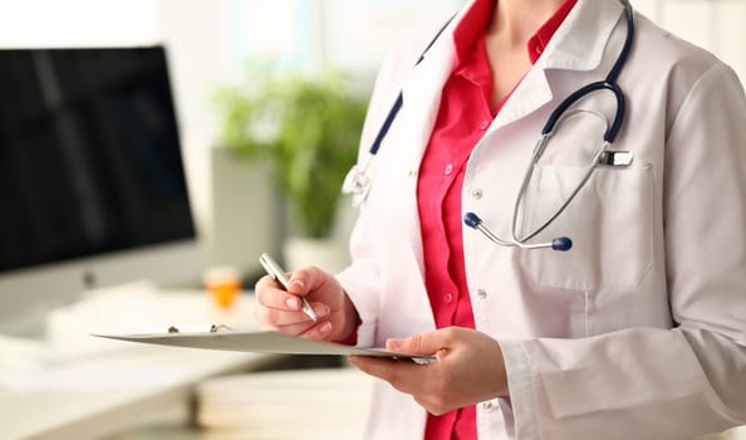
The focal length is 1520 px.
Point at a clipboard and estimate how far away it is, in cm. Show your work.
Pixel: (255, 343)
Edges: (97, 336), (433, 356)
Size in the image = sqrt((433 - 97)**2 + (356 - 336)**2) = 337 px
True size ~ 28.9 cm
Depth = focal length * true size / size in the image = 1520 * 28.9 / 337 = 130.4 cm
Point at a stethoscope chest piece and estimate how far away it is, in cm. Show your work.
Pixel: (357, 184)
Edges: (356, 206), (358, 165)
Size in the image = sqrt((358 - 356)**2 + (206 - 165)**2) = 41 px
True size ~ 4.3 cm
Depth = focal length * true size / size in the image = 1520 * 4.3 / 41 = 159.4 cm
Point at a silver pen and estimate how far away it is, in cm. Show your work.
Pixel: (284, 282)
Edges: (261, 254), (317, 319)
Size in the image = sqrt((317 - 261)**2 + (319 - 254)**2) = 86 px
True size ~ 8.3 cm
Depth = focal length * true size / size in the image = 1520 * 8.3 / 86 = 146.7 cm
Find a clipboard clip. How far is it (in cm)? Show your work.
Pixel: (200, 328)
Edges: (167, 331), (231, 328)
Size in the image = sqrt((231 - 167)**2 + (331 - 328)**2) = 64 px
True size ~ 5.9 cm
Depth = focal length * true size / size in the image = 1520 * 5.9 / 64 = 140.1 cm
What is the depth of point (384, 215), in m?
1.51
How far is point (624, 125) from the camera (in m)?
1.38
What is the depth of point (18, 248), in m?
1.99
